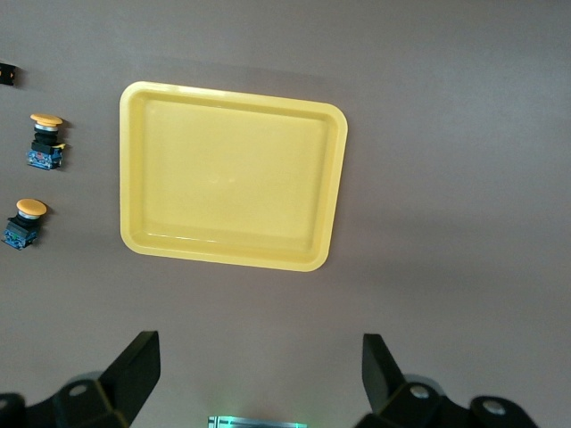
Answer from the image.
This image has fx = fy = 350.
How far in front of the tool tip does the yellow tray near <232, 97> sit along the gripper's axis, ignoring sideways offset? 36.3 cm
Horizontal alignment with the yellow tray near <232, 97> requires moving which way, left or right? Left
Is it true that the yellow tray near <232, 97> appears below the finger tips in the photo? No
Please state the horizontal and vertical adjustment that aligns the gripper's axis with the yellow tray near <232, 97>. Left: 6.6 cm and up: 19.1 cm
